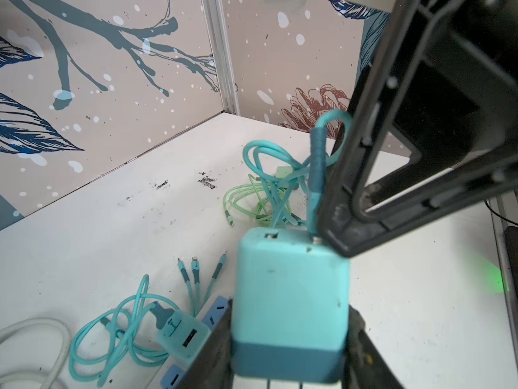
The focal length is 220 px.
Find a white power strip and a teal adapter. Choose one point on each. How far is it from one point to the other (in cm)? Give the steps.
White power strip: pixel (165, 368), depth ~ 19.9 cm
Teal adapter: pixel (292, 276), depth ~ 7.3 cm
Offset in the image plane ~ 16.8 cm
Depth offset = 19.9 - 7.3 = 12.6 cm
Straight-line distance = sqrt(offset in the image plane**2 + depth offset**2) = sqrt(16.8**2 + 12.6**2) = 21.0 cm
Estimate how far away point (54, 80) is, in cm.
41.0
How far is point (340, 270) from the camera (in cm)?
7.2
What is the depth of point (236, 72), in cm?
70.1
